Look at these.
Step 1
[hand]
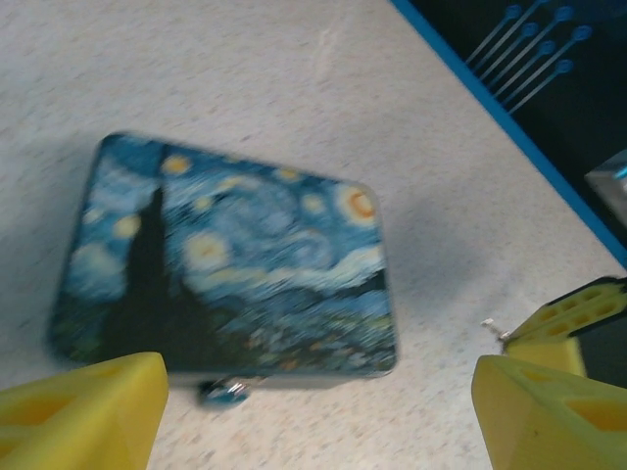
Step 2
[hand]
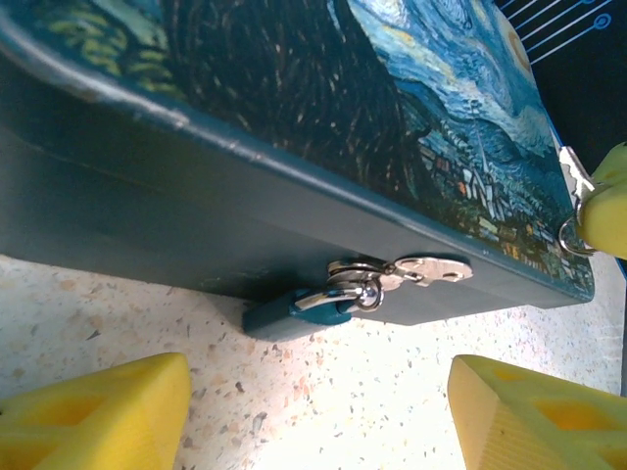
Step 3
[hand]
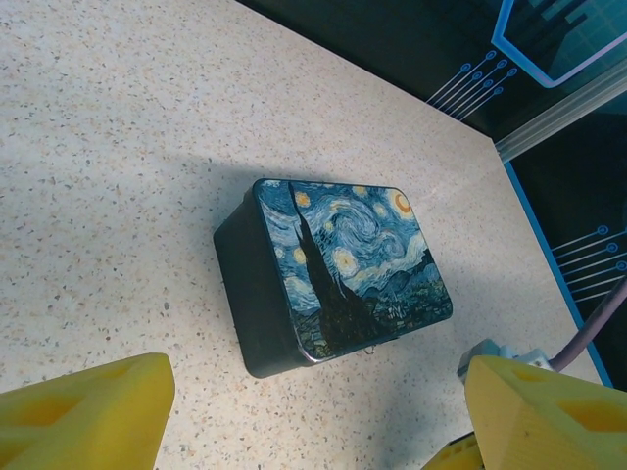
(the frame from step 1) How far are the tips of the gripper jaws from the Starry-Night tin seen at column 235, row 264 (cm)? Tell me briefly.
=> Roughly 11.8 centimeters.
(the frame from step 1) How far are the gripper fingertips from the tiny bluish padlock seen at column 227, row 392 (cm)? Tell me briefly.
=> Distance is 13.8 centimeters.
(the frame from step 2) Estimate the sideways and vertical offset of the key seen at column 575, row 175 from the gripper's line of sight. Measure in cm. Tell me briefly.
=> 7.7 centimeters to the right and 3.7 centimeters up should do it.
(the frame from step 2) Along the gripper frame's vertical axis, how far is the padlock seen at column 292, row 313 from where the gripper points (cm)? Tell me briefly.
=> That's 0.6 centimeters up, gripper frame.
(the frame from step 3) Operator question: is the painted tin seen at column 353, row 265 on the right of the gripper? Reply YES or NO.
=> YES
